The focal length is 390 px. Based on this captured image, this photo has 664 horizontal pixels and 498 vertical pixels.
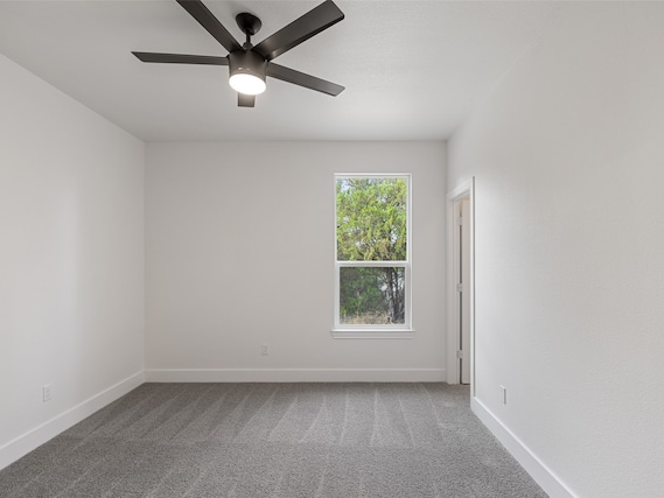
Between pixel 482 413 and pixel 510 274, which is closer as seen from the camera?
pixel 510 274

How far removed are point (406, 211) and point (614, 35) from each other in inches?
111

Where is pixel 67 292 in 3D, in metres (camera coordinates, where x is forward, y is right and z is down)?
(3.17, -2.11, 0.34)

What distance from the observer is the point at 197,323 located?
171 inches

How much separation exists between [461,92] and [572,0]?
1141 millimetres

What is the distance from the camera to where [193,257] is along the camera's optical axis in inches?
172

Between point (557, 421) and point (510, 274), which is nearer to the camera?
point (557, 421)

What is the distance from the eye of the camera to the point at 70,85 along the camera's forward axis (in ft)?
9.77

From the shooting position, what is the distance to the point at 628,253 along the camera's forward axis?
1.56m

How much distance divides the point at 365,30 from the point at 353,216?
2401mm

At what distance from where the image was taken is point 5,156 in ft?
8.48

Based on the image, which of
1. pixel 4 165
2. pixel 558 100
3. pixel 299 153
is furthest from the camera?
pixel 299 153

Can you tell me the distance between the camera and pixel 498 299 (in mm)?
2851

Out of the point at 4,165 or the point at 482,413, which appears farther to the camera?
the point at 482,413

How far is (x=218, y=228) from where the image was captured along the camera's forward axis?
172 inches

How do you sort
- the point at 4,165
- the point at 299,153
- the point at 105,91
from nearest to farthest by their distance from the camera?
the point at 4,165, the point at 105,91, the point at 299,153

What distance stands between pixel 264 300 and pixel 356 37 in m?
2.87

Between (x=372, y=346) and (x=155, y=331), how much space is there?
2.40 meters

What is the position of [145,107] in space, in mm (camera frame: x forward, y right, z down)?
(3391, -1593, -1207)

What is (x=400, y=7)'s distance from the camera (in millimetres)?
1993

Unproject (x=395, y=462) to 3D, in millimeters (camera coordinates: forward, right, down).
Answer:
(2575, 415, 1401)

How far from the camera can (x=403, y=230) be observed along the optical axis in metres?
4.42

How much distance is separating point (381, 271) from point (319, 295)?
2.46 feet
